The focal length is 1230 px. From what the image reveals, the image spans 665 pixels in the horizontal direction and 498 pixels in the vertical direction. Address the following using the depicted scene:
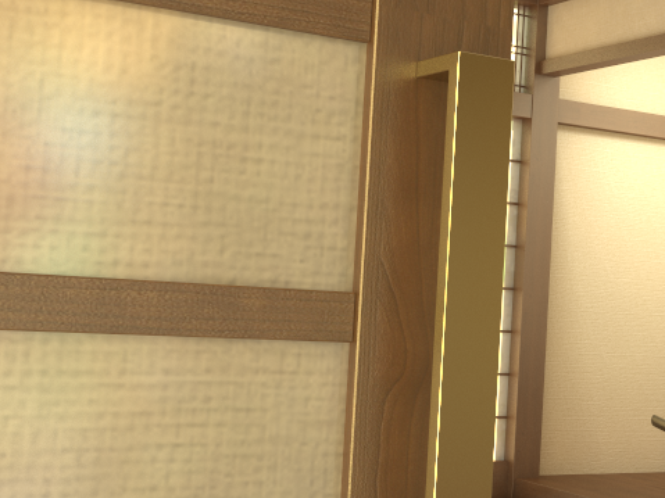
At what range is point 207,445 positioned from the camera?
0.69 metres

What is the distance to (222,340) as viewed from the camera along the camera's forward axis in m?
0.70

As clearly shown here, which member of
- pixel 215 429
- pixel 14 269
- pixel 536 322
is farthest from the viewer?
pixel 536 322

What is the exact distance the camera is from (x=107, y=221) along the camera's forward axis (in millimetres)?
668

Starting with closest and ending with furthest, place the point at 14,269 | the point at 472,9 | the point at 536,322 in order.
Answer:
the point at 14,269 → the point at 472,9 → the point at 536,322

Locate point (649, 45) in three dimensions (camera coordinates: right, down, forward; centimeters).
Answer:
(164, -106, 635)

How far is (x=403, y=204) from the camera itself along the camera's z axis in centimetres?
74

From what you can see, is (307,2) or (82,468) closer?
(82,468)

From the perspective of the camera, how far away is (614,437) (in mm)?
7521

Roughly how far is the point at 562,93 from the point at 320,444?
269 inches

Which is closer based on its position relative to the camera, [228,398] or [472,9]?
[228,398]

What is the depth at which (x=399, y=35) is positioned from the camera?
0.74 meters

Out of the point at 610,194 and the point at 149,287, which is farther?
the point at 610,194

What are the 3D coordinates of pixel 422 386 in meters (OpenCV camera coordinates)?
(0.06, 0.08, 0.75)

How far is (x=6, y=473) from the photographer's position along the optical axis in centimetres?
64

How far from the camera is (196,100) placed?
692 mm

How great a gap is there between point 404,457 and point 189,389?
142 millimetres

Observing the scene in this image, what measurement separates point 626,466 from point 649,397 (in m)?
0.46

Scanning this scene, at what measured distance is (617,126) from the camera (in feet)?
24.4

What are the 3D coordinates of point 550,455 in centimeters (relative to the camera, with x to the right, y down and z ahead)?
(130, 123, 729)

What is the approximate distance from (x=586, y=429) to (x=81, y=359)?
704 centimetres

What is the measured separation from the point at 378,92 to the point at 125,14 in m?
0.16

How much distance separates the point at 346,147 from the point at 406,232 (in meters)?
0.06
